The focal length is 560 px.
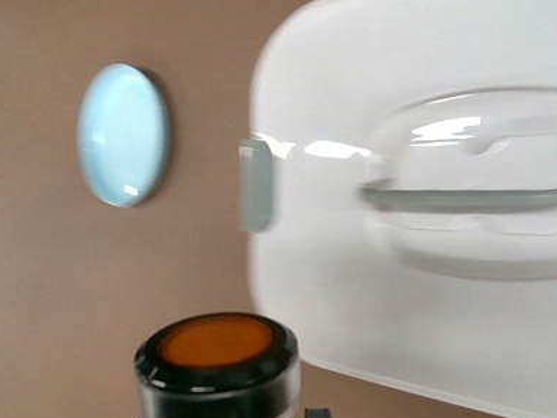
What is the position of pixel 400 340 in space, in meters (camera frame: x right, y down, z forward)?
(0.071, 0.077, 0.325)

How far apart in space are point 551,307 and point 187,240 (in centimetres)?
48.1

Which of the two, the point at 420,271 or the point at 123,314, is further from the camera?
the point at 123,314

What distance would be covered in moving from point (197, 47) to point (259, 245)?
14.10 inches

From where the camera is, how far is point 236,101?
624 millimetres

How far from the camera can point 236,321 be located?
0.455ft

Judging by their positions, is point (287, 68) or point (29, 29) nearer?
point (287, 68)

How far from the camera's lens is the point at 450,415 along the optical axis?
0.459m

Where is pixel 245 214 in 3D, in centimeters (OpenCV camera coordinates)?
(-2.3, 0.4, 39.6)

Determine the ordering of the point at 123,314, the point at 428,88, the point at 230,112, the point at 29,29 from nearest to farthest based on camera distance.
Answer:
1. the point at 428,88
2. the point at 230,112
3. the point at 123,314
4. the point at 29,29

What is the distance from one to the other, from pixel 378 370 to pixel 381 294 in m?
0.047

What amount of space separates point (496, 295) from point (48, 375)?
85.3 centimetres

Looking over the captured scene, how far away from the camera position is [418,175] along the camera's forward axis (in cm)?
31.6

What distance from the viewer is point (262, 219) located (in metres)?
0.388

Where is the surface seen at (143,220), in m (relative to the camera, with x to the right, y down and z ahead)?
(-0.179, 0.016, 0.744)

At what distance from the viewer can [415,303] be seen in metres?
0.318

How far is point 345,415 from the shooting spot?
529mm

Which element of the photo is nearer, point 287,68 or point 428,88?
point 428,88

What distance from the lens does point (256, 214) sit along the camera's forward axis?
390mm

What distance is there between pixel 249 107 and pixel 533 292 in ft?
1.309

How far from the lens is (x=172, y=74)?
699mm

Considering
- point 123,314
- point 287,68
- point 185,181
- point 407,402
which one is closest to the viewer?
point 287,68

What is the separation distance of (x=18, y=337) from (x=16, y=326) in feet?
0.070
